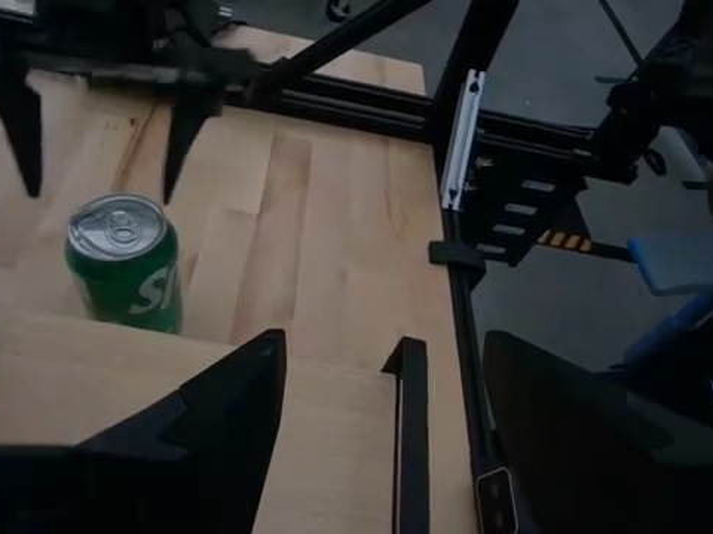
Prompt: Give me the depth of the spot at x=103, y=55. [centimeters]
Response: 27.1 cm

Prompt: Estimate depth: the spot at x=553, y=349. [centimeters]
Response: 145.9 cm

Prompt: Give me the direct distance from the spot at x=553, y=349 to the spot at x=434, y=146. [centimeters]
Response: 107.3 cm

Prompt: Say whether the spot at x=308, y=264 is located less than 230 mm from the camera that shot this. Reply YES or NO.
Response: NO

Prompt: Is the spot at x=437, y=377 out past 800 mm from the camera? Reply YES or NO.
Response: NO

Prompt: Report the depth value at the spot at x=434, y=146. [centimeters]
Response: 59.5 cm

